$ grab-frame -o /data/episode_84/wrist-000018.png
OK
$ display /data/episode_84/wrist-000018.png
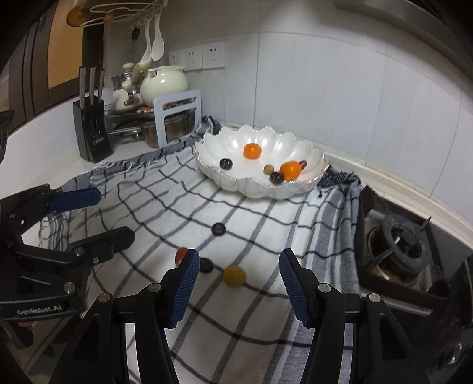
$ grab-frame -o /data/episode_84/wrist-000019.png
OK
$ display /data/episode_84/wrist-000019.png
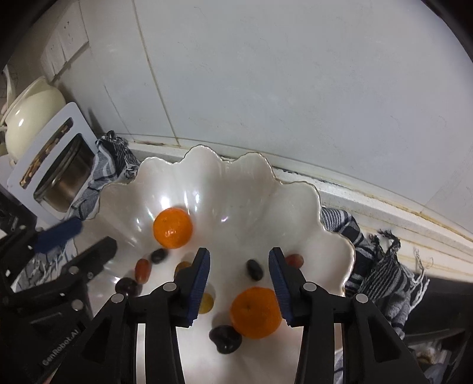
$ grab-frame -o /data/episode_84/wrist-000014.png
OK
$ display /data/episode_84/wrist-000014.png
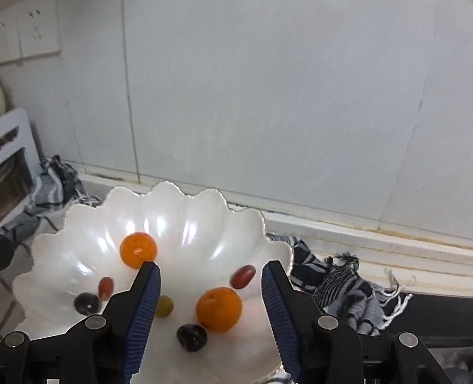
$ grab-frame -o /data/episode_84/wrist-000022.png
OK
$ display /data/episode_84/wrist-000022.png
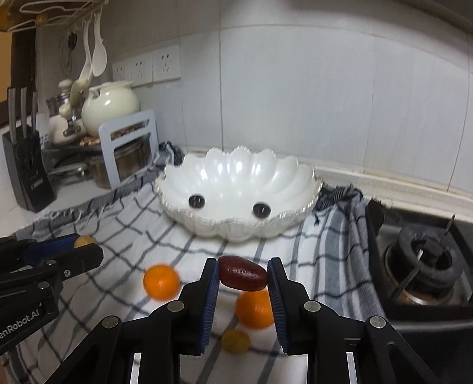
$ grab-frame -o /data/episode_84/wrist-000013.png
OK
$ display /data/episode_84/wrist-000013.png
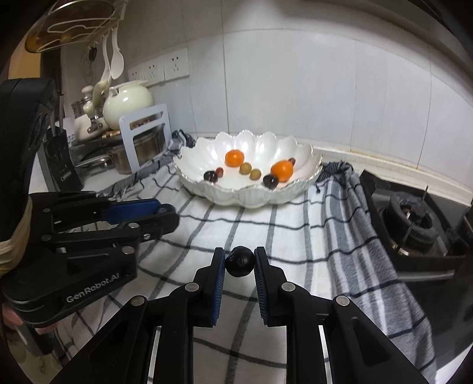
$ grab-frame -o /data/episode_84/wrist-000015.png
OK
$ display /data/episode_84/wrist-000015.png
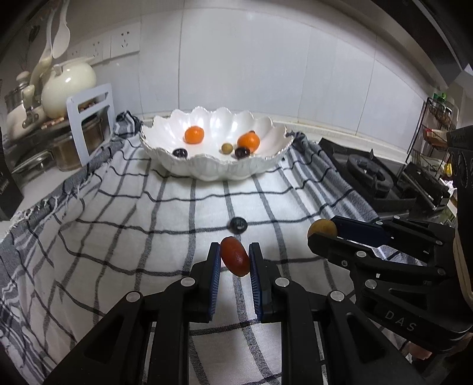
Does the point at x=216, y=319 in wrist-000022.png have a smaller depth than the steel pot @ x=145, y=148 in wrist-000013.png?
Yes.

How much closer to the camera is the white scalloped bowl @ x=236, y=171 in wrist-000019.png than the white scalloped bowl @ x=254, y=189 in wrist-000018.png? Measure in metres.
0.093 m.

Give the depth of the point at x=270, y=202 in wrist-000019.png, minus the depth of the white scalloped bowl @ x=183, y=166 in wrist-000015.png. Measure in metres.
-0.055 m.

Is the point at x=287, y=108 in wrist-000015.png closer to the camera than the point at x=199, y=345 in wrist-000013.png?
No.

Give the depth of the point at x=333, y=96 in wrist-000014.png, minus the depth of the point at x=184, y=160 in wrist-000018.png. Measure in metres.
-0.181 m.

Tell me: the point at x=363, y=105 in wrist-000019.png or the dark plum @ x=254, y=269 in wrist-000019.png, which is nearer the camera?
The point at x=363, y=105 in wrist-000019.png.

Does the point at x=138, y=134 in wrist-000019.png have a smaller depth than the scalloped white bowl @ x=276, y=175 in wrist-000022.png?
Yes.

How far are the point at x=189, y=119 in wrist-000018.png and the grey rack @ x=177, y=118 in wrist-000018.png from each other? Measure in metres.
0.059 m.

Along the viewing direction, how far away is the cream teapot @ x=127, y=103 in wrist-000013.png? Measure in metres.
0.359 m.

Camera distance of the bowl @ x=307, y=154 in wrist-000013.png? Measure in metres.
0.362 m.

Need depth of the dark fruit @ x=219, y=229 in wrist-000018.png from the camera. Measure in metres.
0.265 m.

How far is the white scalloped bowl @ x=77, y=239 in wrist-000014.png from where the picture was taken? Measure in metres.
0.298 m.

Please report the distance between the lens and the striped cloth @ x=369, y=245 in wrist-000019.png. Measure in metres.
0.167 m.

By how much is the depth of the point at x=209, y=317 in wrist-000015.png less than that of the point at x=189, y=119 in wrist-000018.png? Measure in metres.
0.471 m.

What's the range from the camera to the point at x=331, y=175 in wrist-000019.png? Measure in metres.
0.179 m.

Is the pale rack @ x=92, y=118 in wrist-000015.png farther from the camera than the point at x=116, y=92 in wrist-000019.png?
Yes.

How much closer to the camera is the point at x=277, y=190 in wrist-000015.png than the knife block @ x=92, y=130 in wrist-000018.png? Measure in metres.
0.111 m.

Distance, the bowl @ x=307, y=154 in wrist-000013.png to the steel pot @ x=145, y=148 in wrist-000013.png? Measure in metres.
0.416 m.

